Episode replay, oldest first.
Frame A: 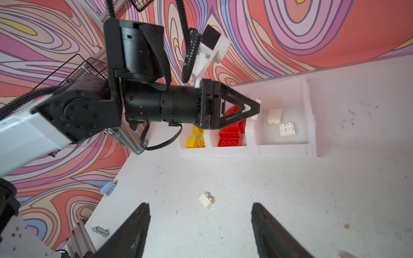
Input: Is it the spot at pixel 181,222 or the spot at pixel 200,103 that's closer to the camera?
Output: the spot at pixel 200,103
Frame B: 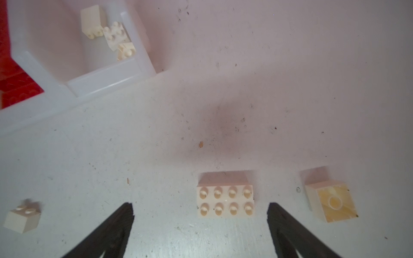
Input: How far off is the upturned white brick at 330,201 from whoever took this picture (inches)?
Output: 5.8 inches
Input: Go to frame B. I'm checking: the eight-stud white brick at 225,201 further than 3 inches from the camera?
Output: yes
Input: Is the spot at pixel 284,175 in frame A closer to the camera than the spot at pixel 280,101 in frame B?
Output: no
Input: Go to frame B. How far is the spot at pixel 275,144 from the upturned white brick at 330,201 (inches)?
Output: 2.8 inches
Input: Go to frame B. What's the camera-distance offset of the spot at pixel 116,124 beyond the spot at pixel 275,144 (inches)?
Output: 1.2 inches
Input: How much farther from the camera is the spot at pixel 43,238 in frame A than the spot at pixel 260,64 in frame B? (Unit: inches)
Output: 14.6 inches
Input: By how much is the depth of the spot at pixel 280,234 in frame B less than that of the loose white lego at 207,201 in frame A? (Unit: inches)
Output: 11.1 inches
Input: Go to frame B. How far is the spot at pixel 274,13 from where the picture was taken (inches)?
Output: 8.3 inches
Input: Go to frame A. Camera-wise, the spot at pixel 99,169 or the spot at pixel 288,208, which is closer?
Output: the spot at pixel 288,208
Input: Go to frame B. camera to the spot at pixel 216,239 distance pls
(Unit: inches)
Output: 6.8 inches
